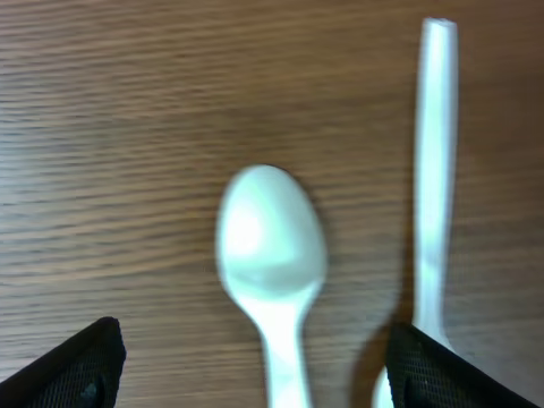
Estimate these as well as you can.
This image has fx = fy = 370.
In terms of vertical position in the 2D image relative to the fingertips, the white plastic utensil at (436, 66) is further up.
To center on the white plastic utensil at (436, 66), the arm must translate right.
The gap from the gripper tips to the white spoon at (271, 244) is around 1.4 inches.
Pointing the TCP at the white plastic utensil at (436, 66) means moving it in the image up.
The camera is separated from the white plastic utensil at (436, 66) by 4.8 inches.
